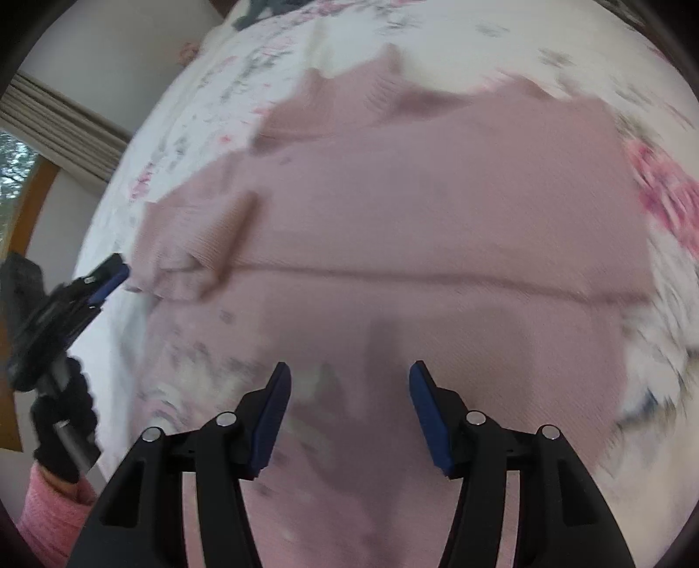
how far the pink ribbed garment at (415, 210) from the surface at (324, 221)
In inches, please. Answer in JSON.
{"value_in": 2.7}
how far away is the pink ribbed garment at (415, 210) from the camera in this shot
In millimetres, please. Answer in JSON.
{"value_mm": 162}
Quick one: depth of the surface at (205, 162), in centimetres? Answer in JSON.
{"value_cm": 30.6}
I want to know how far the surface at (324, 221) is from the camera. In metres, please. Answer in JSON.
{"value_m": 0.191}
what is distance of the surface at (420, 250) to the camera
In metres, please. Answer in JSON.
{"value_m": 0.152}
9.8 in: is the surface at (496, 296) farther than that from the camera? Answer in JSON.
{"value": false}
